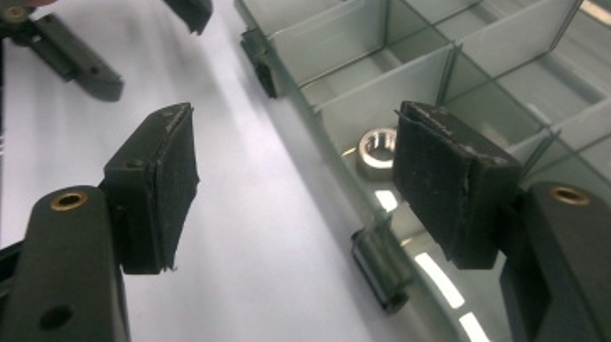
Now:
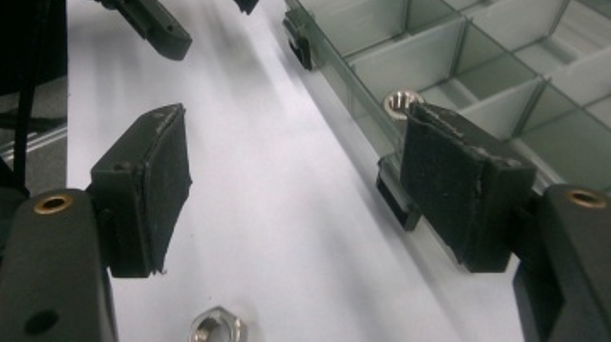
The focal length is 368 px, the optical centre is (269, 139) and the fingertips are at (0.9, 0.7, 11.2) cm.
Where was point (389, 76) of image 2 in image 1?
[364, 114]
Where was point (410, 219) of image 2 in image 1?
[395, 305]
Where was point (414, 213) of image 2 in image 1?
[399, 299]
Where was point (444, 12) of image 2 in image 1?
[428, 27]
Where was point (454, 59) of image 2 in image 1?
[442, 87]
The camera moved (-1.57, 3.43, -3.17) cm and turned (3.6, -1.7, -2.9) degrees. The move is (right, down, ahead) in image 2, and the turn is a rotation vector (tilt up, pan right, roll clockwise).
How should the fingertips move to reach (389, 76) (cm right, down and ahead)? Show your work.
In image 1: (364, 114)
Lens distortion: small
With the camera's turn undone = (364, 114) rotated by (-3.6, 1.7, 2.9) degrees = (376, 142)
Parallax in y = 142 − 76 = 66 px
Pixels from centre = 142 − 139 = 3 px
Depth = (focal length × move down − pixels from centre × move ahead) ÷ parallax = (368 × 3.43 − 3 × (-3.17)) ÷ 66 = (1262.24 − (-9.51)) ÷ 66 = 1271.75 ÷ 66 = 19.3 cm
Right of the camera = (x − centre x) × depth ÷ focal length = (389 − 269) × 19.3 ÷ 368 = 6.3 cm
Down from the camera = (y − centre y) × depth ÷ focal length = (76 − 139) × 19.3 ÷ 368 = -3.3 cm
From the fingertips = (right, down, depth) − fingertips = (6.3, -3.3, 19.3) − (0.9, 0.7, 11.2) = (5.4, -4.0, 8.1) cm
Between the fingers? no
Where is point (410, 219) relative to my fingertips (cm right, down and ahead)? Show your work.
In image 1: (395, 305)
Lens distortion: small
With the camera's turn undone = (395, 305) rotated by (-3.6, 1.7, 2.9) degrees = (402, 342)
Parallax in y = 342 − 219 = 123 px
Pixels from centre = 342 − 139 = 203 px
Depth = (focal length × move down − pixels from centre × move ahead) ÷ parallax = (368 × 3.43 − 203 × (-3.17)) ÷ 123 = (1262.24 − (-643.51)) ÷ 123 = 1905.75 ÷ 123 = 15.5 cm
Right of the camera = (x − centre x) × depth ÷ focal length = (410 − 269) × 15.5 ÷ 368 = 5.9 cm
Down from the camera = (y − centre y) × depth ÷ focal length = (219 − 139) × 15.5 ÷ 368 = 3.4 cm
From the fingertips = (right, down, depth) − fingertips = (5.9, 3.4, 15.5) − (0.9, 0.7, 11.2) = (5.0, 2.7, 4.3) cm
Between the fingers? no
